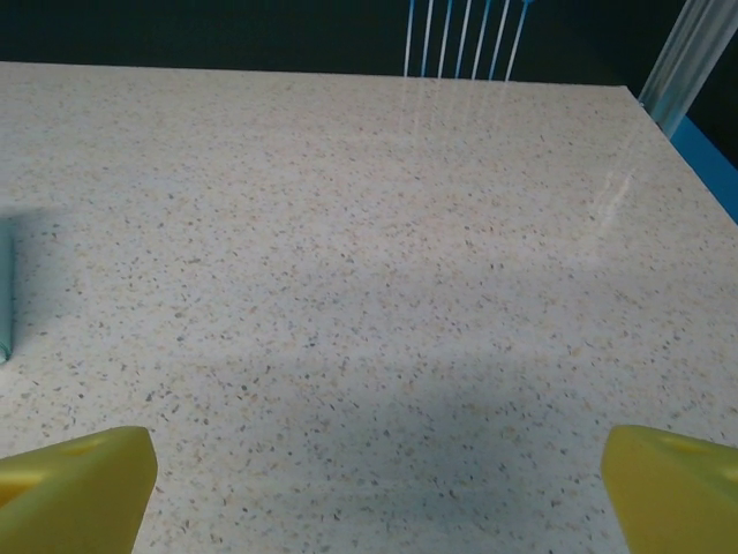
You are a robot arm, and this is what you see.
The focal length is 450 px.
Work out which of point (604,396) and point (501,157) is closer to the camera.
A. point (501,157) B. point (604,396)
B. point (604,396)
Point (596,122) and point (544,438): which one is nearer to the camera?
A. point (596,122) B. point (544,438)
B. point (544,438)
Distance between point (604,396) and point (596,122) please
A. 4cm B. 31cm C. 15cm D. 7cm
B. 31cm
Give me the direct distance from point (275,156) to point (501,157).
A. 19cm B. 12cm
A. 19cm
